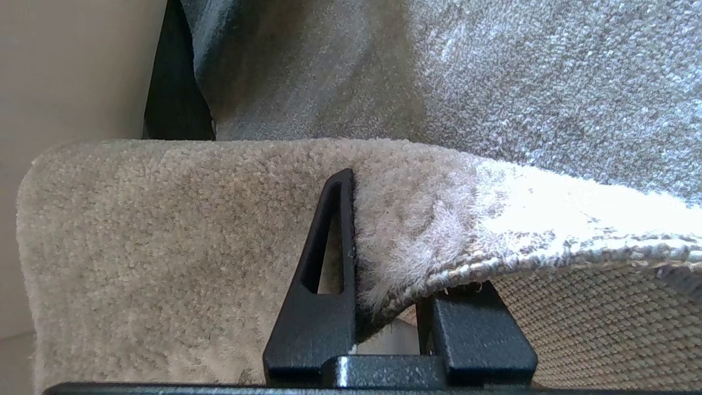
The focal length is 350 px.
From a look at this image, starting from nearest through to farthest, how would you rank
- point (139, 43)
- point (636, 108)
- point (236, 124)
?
point (636, 108) < point (139, 43) < point (236, 124)

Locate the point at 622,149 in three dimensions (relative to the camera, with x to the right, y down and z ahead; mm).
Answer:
(133, -25, 174)

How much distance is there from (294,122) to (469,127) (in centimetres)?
24.2

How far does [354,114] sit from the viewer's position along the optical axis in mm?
335

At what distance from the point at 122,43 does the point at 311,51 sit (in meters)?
0.179

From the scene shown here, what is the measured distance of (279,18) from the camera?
0.414 m

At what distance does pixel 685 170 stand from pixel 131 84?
36.1 cm

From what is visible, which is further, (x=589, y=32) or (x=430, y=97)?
(x=430, y=97)

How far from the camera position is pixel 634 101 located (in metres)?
0.168

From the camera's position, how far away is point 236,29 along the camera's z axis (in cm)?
51.4

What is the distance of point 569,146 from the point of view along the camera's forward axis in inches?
7.55

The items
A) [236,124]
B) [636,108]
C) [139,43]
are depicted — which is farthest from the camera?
[236,124]

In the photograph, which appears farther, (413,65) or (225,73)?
(225,73)

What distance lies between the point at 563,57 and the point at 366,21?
173 millimetres

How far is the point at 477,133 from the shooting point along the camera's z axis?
0.770 ft

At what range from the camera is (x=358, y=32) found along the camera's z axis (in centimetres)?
31.4

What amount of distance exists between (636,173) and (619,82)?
0.149 ft

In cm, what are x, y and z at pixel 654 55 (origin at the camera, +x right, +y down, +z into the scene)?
(13.9, -6.7, 16.1)

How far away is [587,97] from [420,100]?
11.4 centimetres

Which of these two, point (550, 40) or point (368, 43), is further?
point (368, 43)

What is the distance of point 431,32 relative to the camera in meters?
0.253

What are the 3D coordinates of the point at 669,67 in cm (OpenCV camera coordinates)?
(14.2, -6.0, 15.8)

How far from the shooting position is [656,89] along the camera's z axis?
6.36 inches
